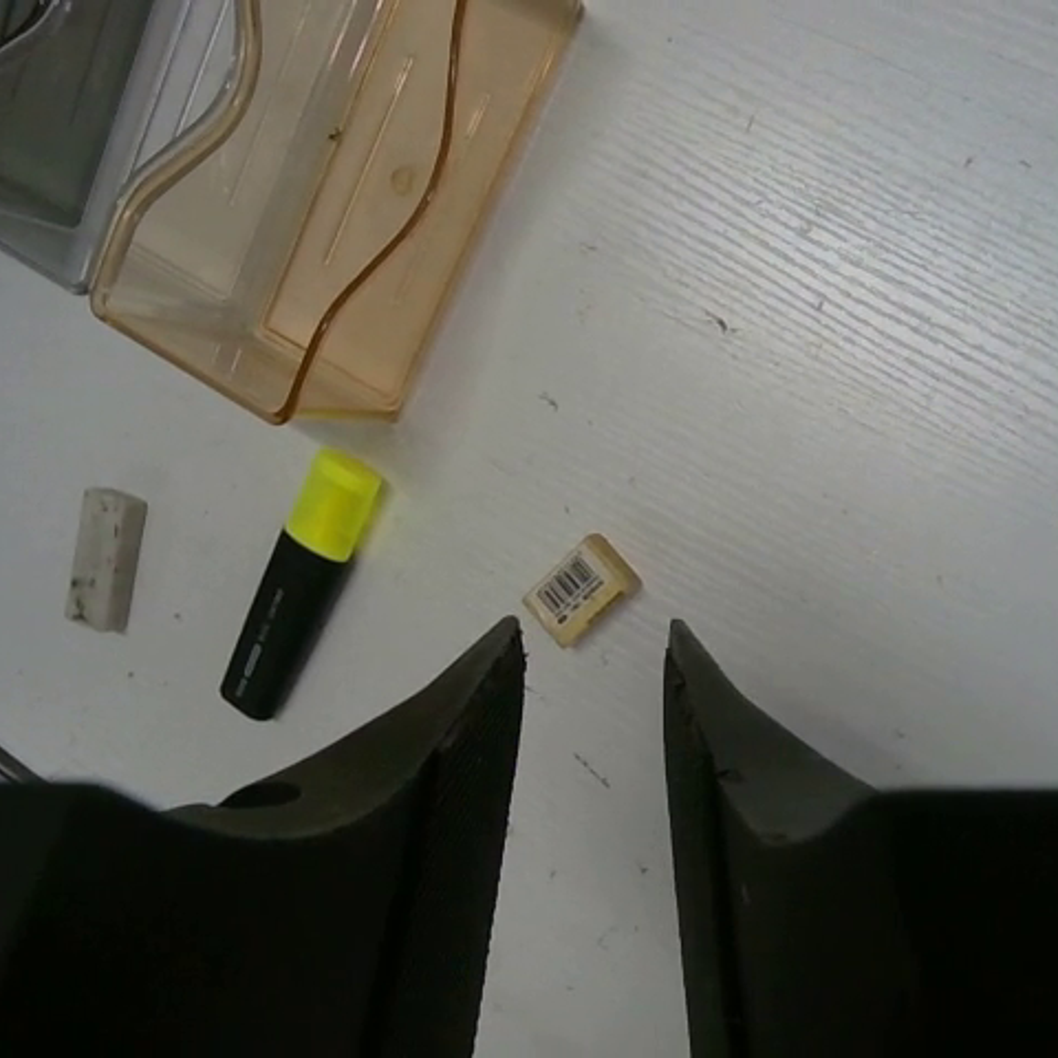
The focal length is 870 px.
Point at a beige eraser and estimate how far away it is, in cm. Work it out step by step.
Pixel: (591, 583)
Opposite edges: (542, 624), (620, 556)
Size in pixels = sqrt((620 - 542)^2 + (624 - 556)^2) = 103 px
True size ≈ 3.4 cm
Depth = focal length * true size / size in pixels = 870 * 3.4 / 103 = 28.7 cm
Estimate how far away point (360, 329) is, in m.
0.308
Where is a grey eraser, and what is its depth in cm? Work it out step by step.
Pixel: (111, 516)
Opposite edges: (94, 627), (117, 490)
Size in pixels = sqrt((117 - 94)^2 + (627 - 490)^2) = 139 px
True size ≈ 5.5 cm
Depth = focal length * true size / size in pixels = 870 * 5.5 / 139 = 34.4 cm
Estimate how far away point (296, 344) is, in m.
0.315
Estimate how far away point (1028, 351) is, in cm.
24.8
